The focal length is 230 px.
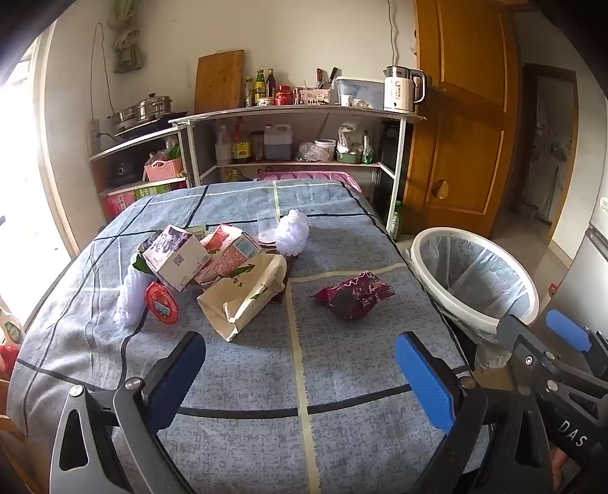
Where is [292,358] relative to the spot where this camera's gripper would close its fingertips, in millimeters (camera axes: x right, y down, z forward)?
(-8, 42, 54)

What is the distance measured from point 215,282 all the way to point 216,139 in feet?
4.212

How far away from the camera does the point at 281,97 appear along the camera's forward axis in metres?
1.071

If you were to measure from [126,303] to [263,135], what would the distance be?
4.164 ft

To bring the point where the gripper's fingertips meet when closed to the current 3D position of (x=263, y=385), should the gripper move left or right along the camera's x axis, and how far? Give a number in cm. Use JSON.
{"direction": "left", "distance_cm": 2.9}

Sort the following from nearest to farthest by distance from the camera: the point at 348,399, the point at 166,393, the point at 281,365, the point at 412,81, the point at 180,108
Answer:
the point at 166,393, the point at 348,399, the point at 281,365, the point at 412,81, the point at 180,108

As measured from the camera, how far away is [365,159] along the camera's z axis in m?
1.236

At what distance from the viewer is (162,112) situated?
92.7 centimetres

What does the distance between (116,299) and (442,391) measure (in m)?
0.343

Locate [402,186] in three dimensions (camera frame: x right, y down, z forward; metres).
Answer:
(0.595, -0.464, 1.223)

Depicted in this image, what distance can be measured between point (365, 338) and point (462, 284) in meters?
0.341

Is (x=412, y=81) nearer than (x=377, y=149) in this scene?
Yes

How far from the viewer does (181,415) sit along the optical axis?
0.449 ft

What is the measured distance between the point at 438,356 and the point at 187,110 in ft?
5.462

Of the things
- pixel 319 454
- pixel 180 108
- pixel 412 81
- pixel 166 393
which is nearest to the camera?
pixel 166 393

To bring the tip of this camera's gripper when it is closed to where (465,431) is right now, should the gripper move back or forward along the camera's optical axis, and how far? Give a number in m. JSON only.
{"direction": "back", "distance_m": 0.091}

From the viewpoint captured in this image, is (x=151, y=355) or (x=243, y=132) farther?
(x=243, y=132)

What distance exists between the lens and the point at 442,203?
1.208m

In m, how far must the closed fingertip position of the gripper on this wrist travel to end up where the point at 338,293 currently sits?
0.075

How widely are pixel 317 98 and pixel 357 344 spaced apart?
1.349 m

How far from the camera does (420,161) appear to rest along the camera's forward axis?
1081mm

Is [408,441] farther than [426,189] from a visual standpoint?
No

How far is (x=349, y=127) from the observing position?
1.035 meters

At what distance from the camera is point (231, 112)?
822mm

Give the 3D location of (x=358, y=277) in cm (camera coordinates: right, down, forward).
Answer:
(5.0, 1.0, 20.0)

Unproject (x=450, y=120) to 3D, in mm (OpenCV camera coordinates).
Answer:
(815, -794, 892)

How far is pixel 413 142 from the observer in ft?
3.359
